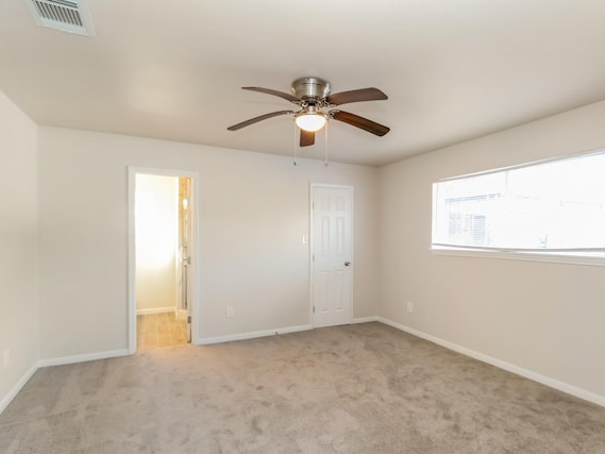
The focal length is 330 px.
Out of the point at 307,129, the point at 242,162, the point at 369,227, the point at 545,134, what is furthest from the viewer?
the point at 369,227

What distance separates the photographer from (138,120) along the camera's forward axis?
3.21 meters

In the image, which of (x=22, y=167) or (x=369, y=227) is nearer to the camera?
(x=22, y=167)

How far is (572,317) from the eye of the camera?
110 inches

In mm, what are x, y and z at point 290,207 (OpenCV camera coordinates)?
(-159, -266, 4622)

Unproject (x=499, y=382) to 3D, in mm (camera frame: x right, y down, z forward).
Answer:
(1817, 1433, 3022)

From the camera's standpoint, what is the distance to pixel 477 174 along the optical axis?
3685 millimetres

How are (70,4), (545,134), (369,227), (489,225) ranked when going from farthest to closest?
(369,227), (489,225), (545,134), (70,4)

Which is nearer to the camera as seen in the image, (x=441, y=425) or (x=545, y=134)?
(x=441, y=425)

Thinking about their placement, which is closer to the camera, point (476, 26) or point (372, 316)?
point (476, 26)

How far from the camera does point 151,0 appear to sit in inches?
59.9

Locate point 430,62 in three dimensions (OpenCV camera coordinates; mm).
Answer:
(790, -1018, 2032)

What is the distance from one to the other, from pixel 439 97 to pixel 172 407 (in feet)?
10.5

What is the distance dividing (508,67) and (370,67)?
2.87 ft

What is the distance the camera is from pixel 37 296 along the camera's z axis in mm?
3408

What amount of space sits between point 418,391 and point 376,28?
2773mm

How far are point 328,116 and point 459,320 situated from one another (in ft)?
9.65

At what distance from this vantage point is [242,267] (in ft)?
14.2

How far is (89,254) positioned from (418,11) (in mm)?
3736

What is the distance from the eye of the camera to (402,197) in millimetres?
4782

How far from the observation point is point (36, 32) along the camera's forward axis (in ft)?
5.86

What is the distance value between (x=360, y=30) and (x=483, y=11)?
574 millimetres

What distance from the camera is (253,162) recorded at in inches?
173
